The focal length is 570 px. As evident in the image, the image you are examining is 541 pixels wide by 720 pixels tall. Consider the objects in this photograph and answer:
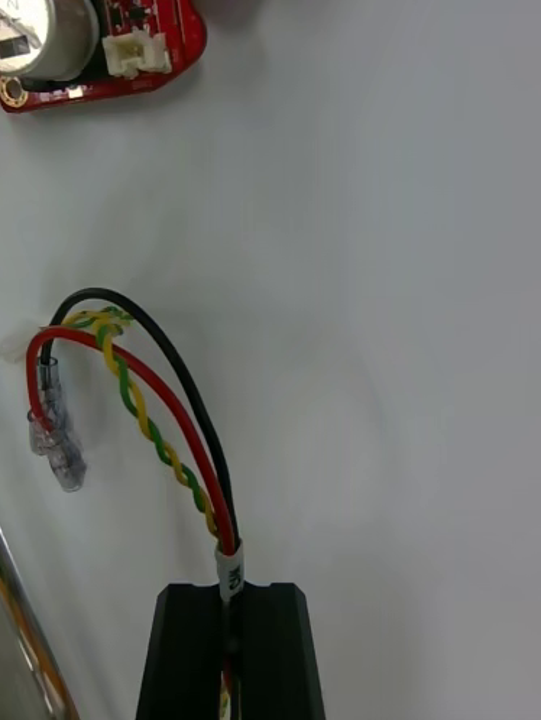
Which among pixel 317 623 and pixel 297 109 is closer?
pixel 297 109

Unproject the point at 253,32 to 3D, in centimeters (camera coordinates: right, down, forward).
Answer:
(-0.3, -5.8, 9.7)

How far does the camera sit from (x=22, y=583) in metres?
0.14

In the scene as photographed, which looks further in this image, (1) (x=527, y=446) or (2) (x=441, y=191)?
(1) (x=527, y=446)

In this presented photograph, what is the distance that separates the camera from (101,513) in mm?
135

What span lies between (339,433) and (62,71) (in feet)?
0.29

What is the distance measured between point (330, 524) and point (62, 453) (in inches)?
2.50

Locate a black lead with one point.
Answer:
(197,402)

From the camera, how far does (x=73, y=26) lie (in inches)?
3.16

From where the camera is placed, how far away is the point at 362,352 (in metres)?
0.12

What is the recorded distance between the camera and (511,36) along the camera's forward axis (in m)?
0.10

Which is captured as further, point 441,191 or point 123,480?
point 123,480

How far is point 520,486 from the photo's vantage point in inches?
5.32

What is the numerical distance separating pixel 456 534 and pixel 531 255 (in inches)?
2.65

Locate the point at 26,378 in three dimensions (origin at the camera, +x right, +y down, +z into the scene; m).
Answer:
(-0.051, 0.004, 0.117)

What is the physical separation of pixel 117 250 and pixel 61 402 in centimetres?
3.7

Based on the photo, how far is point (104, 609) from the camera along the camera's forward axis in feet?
0.48

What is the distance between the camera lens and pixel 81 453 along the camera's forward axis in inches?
5.07
